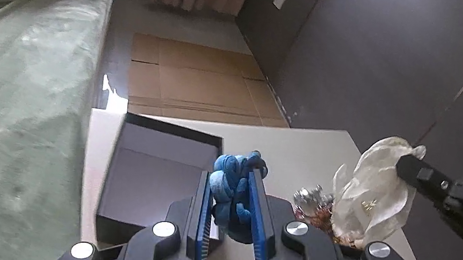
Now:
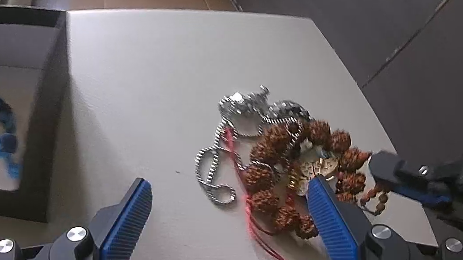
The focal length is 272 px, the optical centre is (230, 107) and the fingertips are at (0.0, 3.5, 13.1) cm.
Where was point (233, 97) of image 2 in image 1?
[302, 192]
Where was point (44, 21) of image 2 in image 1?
[201, 137]
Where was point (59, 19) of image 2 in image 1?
[216, 144]
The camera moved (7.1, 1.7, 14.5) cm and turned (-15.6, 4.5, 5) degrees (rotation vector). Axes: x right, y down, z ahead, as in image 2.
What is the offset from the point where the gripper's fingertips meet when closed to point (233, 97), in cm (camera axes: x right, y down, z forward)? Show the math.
Same point in image 1: (302, 192)
Lens distortion: too large to triangulate
Depth ≈ 22.6 cm
Right of the camera = (x - centre x) × depth / focal length = (233 - 230) × 22.6 / 272 = 0.2 cm
Down from the camera = (y - centre y) × depth / focal length = (97 - 107) × 22.6 / 272 = -0.8 cm
Offset = (right, down, depth) - fingertips = (0.2, -0.8, 22.6) - (0.0, 3.5, 13.1) = (0.2, -4.3, 9.5) cm
If I closed now, would that point be between the fingertips? no
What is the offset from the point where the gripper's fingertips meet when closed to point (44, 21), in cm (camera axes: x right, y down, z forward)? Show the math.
Same point in image 1: (201, 137)
Lens distortion: too large to triangulate
Depth ≈ 13.6 cm
Right of the camera ≈ -11.7 cm
Down from the camera ≈ -5.5 cm
Offset = (right, down, depth) - fingertips = (-11.7, -5.5, 13.6) - (0.0, 3.5, 13.1) = (-11.7, -9.0, 0.5) cm
If I closed now, would that point be between the fingertips? no
